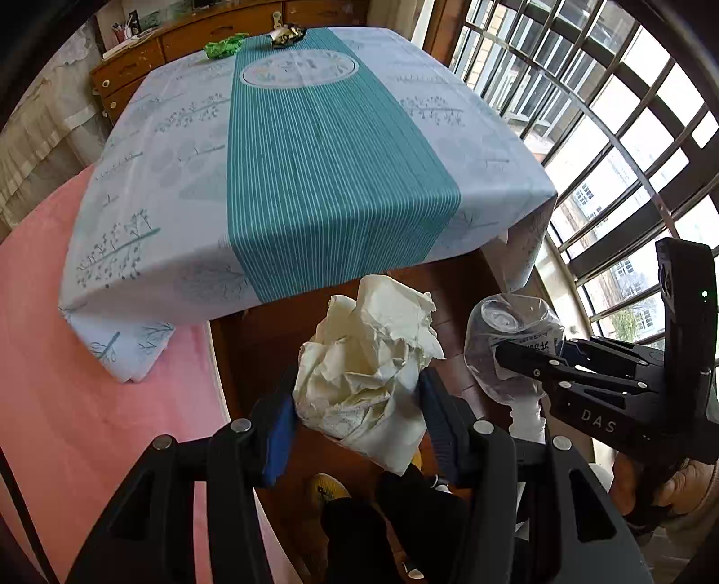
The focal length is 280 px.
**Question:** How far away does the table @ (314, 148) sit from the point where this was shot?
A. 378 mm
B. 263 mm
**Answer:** B

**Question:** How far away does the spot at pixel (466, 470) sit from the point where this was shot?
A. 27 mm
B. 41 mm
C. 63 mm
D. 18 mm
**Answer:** C

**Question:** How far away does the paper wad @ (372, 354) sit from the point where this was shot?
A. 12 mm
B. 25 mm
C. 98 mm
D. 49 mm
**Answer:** C

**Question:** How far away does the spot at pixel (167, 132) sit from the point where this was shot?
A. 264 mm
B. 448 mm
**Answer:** A

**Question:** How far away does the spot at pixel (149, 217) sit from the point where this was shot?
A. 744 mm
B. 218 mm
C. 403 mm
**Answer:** B

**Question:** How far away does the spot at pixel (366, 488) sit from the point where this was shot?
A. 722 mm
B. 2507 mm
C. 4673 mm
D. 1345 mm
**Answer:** A

